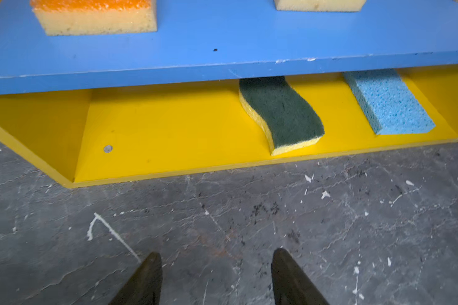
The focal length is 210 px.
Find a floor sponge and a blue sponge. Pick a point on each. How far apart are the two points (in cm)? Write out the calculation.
Floor sponge: at (286, 117), depth: about 25.0 cm
Blue sponge: at (394, 112), depth: about 27.5 cm
Difference across the image: about 15.1 cm
Depth difference = 27.5 - 25.0 = 2.5 cm
Total distance = sqrt(difference across the image^2 + depth difference^2) = sqrt(15.1^2 + 2.5^2) = 15.3 cm
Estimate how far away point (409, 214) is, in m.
0.235
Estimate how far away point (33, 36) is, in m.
0.135
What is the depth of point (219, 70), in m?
0.131
